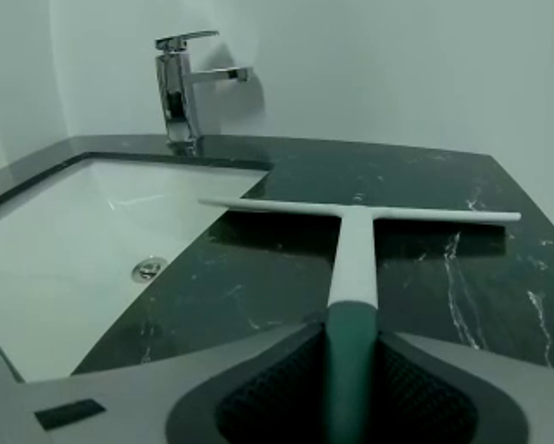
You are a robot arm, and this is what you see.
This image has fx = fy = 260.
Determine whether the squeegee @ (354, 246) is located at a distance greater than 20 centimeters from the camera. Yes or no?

No

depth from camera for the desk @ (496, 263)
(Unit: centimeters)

It's roughly 12.5 centimeters from the lens.

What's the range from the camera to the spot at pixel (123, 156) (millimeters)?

It's about 443 millimeters away.

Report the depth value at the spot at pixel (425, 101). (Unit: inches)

It's roughly 11.8 inches from the lens.

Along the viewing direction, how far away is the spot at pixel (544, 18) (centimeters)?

Around 16.1 centimeters.

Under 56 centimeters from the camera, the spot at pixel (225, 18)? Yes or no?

Yes

